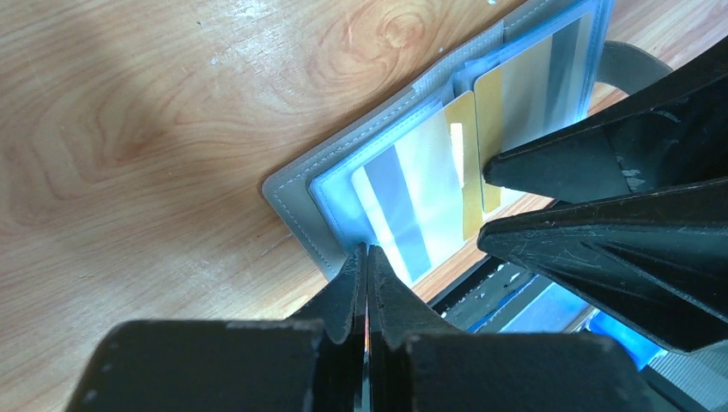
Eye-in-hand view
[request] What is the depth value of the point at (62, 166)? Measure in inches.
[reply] ~3.1 inches
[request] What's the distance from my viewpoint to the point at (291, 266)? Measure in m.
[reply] ~0.139 meters
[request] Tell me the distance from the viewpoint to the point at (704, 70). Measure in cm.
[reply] ~12.0 centimeters
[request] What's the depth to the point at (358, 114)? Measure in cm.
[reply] ~11.9 centimeters
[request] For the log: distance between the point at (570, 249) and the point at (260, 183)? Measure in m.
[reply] ~0.105 meters
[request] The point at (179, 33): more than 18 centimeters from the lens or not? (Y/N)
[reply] N
